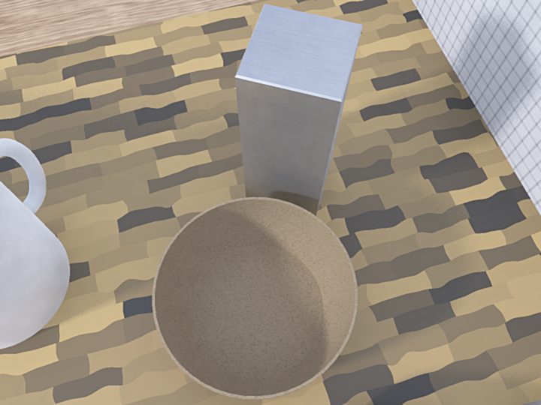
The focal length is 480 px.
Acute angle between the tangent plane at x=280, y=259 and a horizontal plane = 0 degrees
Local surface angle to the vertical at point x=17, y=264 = 1 degree
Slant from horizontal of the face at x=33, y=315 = 88 degrees
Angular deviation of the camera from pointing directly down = 25 degrees
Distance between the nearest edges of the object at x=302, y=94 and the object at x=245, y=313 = 0.011 metres
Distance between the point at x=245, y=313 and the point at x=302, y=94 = 0.153 metres
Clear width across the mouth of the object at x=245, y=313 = 0.110 metres
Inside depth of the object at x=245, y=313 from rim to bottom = 0.045 metres
